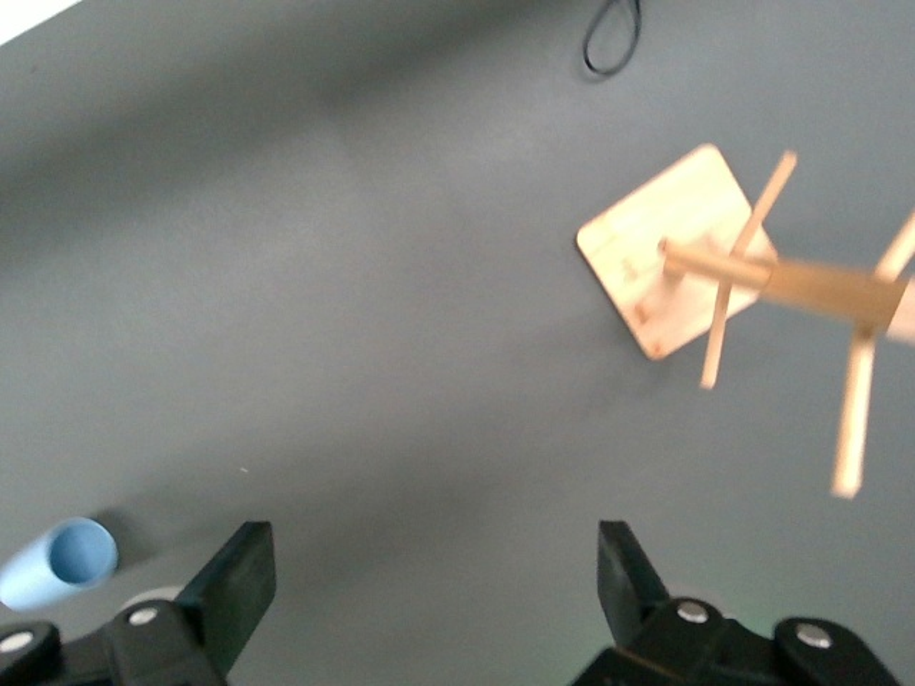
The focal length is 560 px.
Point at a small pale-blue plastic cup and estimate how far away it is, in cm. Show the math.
Location: (72, 558)
Edges: (43, 535), (67, 596)
Apparent size = √((67 − 43)² + (596 − 535)²) = 66 px
Physical size ≈ 7.3 cm
Depth = focal length × physical size ÷ apparent size = 560 × 7.3 ÷ 66 = 61.9 cm
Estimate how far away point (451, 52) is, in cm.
53.5
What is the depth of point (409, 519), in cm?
64.8
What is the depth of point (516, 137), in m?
0.55
